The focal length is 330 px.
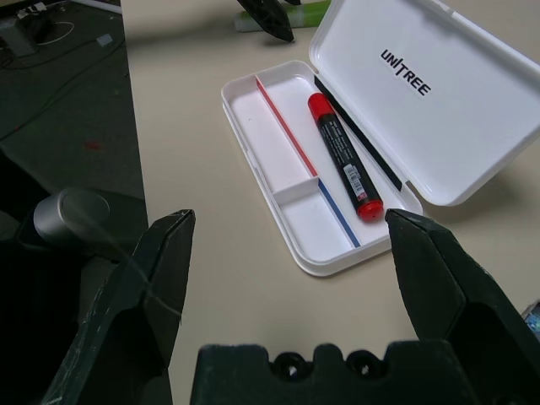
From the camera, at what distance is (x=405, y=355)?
0.06 m

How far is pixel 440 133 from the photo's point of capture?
20.6cm

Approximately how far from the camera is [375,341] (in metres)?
0.18

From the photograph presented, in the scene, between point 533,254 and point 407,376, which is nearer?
point 407,376

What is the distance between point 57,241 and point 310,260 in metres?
0.32

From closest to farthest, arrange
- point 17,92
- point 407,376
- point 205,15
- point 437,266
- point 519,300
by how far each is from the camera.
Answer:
1. point 407,376
2. point 437,266
3. point 519,300
4. point 205,15
5. point 17,92

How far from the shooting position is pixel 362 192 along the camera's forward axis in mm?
218

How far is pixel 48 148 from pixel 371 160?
5.361 ft

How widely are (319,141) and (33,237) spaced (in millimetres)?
338

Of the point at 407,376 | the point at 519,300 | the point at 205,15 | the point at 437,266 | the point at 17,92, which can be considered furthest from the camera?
the point at 17,92

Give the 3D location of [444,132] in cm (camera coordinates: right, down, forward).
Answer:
(11.1, -4.4, 20.4)

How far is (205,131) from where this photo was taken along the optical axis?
0.969ft

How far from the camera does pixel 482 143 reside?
0.602ft

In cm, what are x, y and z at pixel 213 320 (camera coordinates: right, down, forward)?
(-3.1, 7.1, 20.1)

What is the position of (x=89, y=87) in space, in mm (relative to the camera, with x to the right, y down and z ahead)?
(-906, -599, 1712)

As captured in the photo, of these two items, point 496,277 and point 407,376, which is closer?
point 407,376

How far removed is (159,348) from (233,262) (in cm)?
13.6

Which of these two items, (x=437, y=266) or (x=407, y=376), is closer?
(x=407, y=376)

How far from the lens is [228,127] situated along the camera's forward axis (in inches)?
11.57

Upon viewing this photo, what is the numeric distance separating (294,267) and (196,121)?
0.17 m

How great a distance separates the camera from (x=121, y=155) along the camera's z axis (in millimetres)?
1392

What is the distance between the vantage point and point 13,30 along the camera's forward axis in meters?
1.84

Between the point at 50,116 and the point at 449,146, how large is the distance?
187.8cm
